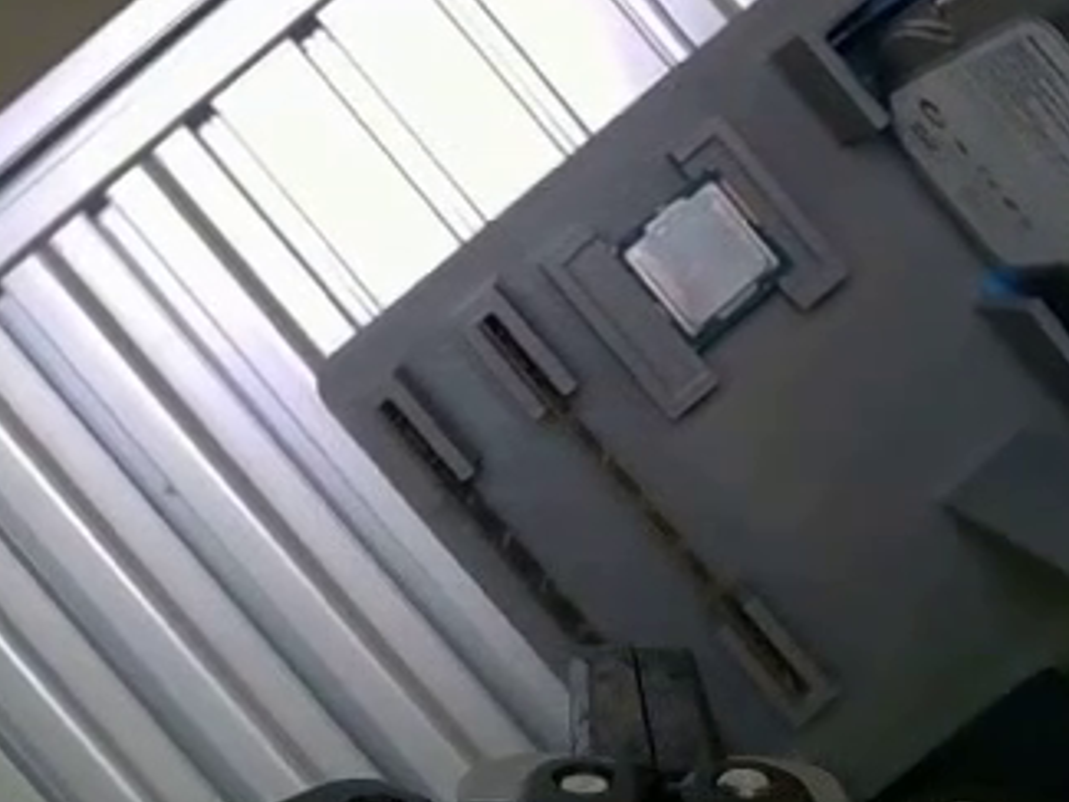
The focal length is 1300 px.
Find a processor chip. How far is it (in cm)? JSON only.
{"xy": [702, 254], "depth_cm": 35.7}
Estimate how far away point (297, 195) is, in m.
0.374
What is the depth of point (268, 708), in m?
0.375
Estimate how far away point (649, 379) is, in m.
0.360
